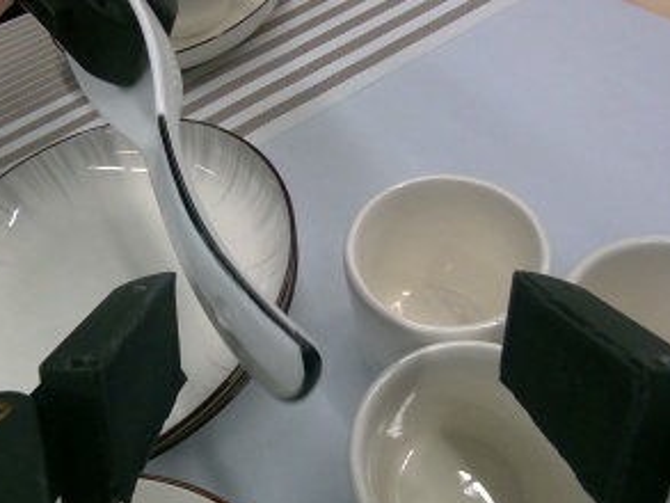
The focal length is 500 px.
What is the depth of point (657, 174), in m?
0.237
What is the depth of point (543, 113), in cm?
27.2
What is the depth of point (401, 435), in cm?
16.9
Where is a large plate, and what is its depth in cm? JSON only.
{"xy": [58, 234], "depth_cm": 26.3}
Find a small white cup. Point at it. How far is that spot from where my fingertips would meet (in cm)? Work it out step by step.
Where the fingertips would meet: pixel (339, 303), depth ≈ 11.2 cm
Small white cup: pixel (444, 234), depth ≈ 18.7 cm
Forward = object depth - fingertip depth = 18.7 - 11.2 = 7.5 cm
Right of the fingertips ≈ 4.5 cm
Down from the fingertips ≈ -2.1 cm
Straight-line distance = sqrt(forward^2 + right^2 + down^2) = sqrt(7.5^2 + 4.5^2 + (-2.1)^2) = 9.0 cm
